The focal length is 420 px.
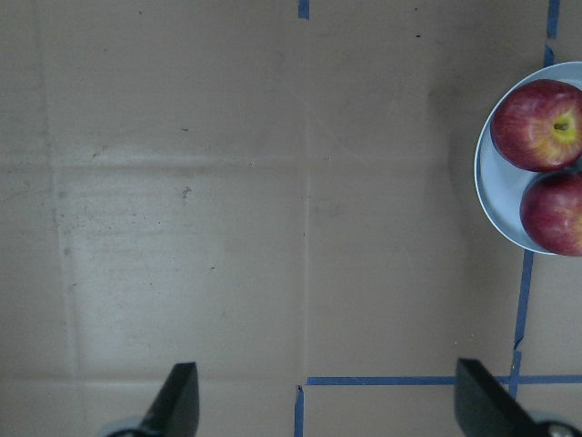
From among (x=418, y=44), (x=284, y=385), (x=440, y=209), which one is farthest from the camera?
(x=284, y=385)

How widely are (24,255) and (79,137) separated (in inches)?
5.36

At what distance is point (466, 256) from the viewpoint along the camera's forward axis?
0.43 m

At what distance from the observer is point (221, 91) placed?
40.1cm

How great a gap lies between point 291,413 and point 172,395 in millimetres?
383

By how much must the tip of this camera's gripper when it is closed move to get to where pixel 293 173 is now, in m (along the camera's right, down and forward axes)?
(-0.011, -0.104, 0.256)

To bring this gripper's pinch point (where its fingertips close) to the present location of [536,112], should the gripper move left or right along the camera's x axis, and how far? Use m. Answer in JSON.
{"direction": "right", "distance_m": 0.188}

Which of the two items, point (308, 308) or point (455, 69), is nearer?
point (455, 69)

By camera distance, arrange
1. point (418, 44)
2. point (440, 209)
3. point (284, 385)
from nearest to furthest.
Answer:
point (418, 44) → point (440, 209) → point (284, 385)

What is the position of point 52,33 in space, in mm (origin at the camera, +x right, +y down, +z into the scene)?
(-222, -173, 389)

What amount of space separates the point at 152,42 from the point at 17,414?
16.65 inches

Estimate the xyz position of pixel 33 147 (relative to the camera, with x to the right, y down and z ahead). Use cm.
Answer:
(-25.2, -7.1, 40.9)

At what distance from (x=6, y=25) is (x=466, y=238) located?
0.49m

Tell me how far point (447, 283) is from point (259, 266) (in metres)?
0.20

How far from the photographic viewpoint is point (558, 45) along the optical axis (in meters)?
0.40

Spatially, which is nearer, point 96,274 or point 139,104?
point 139,104

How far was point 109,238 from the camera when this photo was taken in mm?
426

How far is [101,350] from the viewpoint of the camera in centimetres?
44.9

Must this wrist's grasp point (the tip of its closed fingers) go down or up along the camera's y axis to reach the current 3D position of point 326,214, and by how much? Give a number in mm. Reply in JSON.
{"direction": "up", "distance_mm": 63}

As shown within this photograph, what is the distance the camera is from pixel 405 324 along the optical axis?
0.45 metres

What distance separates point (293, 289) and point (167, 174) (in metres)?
0.17

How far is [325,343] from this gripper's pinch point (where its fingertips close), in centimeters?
30.1

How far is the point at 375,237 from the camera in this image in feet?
1.41

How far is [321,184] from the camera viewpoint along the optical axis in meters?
0.42

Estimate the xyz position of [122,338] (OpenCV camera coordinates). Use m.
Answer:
(-0.180, 0.125, 0.447)

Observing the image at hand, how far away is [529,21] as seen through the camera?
1.288ft

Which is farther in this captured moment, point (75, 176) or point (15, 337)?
point (15, 337)
